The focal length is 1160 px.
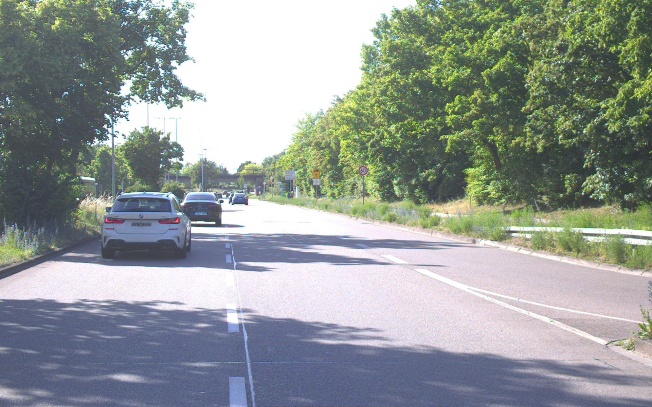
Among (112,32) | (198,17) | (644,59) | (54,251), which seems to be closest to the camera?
(54,251)

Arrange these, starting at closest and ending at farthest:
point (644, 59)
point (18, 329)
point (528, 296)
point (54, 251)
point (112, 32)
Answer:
point (18, 329) → point (528, 296) → point (54, 251) → point (644, 59) → point (112, 32)

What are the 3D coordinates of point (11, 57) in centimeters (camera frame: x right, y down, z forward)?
(-781, -352, 2904)

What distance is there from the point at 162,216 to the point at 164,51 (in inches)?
819

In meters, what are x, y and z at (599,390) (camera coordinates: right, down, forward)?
(2.13, 1.47, 8.97)

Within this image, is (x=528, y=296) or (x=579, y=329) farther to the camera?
(x=528, y=296)

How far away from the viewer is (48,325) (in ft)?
42.1

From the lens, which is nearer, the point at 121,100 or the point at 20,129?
the point at 20,129

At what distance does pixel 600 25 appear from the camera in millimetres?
32630

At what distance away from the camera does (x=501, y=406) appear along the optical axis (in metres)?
8.21

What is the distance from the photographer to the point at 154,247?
24.0 metres

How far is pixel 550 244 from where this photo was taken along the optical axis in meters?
28.6

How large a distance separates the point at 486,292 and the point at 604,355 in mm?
6785

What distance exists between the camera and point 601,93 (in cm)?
4260

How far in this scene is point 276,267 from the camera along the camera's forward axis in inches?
894

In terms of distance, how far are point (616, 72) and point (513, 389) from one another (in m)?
29.8

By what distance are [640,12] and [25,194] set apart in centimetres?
1727

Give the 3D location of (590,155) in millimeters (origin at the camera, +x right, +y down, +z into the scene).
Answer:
(9904, -1636, 43303)

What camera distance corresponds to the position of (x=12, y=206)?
30712 mm

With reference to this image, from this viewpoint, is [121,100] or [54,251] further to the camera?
[121,100]

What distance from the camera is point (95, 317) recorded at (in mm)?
13658

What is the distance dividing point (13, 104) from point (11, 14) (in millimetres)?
2342

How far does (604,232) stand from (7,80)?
1540 cm
